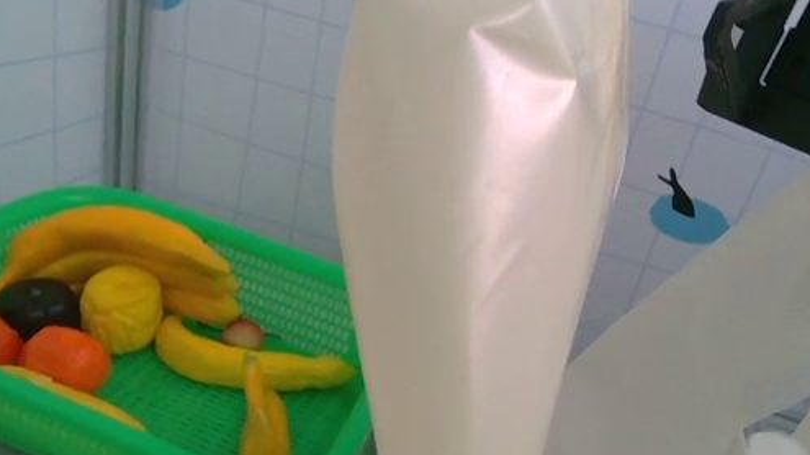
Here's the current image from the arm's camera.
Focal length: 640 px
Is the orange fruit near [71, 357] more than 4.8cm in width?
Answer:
nope
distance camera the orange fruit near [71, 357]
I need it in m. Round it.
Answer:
0.47m
